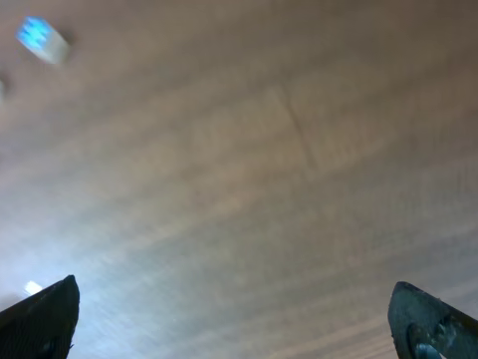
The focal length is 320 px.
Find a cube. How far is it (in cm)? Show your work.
Location: (39, 36)
Opposite edges: (33, 52), (54, 29)
Apparent span = √((54 - 33)² + (52 - 29)²) = 31 px
Physical span ≈ 3.6 cm
Depth = focal length × physical span / apparent span = 320 × 3.6 / 31 = 37.2 cm
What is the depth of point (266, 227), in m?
0.278
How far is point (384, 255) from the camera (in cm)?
25.3
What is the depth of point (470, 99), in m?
0.275
